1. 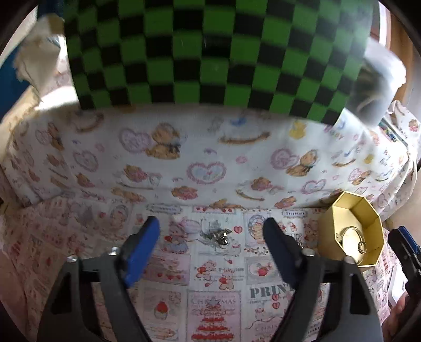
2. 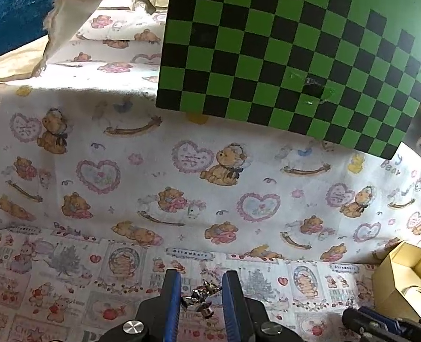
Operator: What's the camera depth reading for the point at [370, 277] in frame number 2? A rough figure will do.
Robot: 247 mm
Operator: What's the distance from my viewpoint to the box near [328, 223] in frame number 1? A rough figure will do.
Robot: 157 mm
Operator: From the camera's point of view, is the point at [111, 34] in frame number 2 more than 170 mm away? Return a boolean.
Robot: true
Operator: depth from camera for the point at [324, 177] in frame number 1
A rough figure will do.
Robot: 154 mm
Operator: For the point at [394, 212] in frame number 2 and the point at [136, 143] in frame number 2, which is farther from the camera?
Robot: the point at [394, 212] in frame number 2
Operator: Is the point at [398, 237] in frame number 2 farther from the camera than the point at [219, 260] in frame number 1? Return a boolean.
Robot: true
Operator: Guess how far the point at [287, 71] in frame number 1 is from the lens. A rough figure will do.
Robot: 60 mm
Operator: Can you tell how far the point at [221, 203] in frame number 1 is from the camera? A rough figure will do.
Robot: 189 mm
